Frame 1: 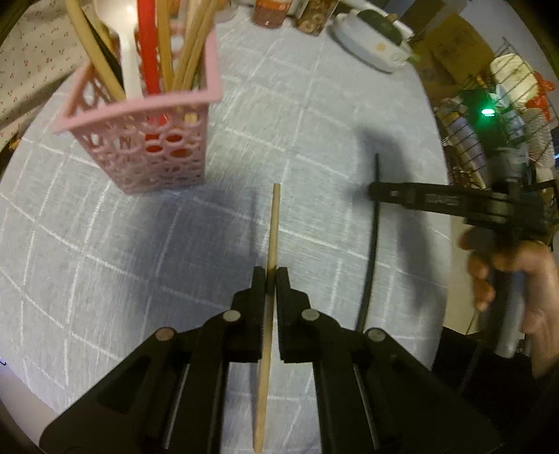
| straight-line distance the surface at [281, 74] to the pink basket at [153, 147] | 8 inches. |
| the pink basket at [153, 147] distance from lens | 4 inches. |
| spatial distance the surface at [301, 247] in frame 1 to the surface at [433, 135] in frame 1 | 15 inches. |
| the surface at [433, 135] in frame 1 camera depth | 12 inches. |
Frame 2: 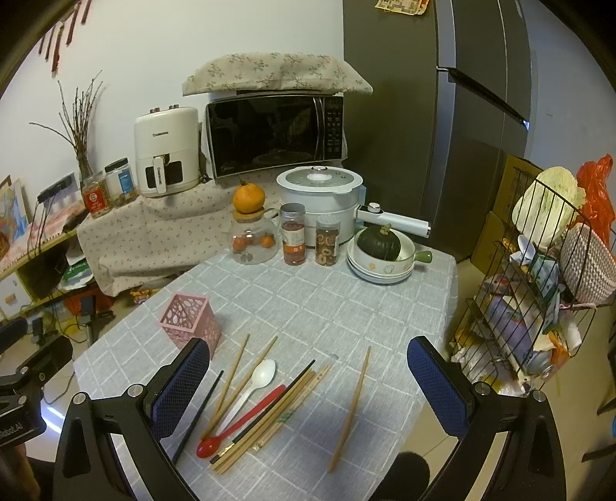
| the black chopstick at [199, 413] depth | 12 inches. |
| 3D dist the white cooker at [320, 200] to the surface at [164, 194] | 21 inches. |
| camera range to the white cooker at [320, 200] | 22 inches. |
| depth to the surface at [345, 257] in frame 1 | 7 inches. |
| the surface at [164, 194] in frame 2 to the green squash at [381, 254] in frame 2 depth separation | 6 inches. |
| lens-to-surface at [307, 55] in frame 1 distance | 10 inches. |
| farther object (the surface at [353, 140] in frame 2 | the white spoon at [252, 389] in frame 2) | The surface at [353, 140] in frame 2. |
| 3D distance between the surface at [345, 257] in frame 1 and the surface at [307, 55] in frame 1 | 12 inches. |
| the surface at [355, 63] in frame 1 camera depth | 11 inches. |
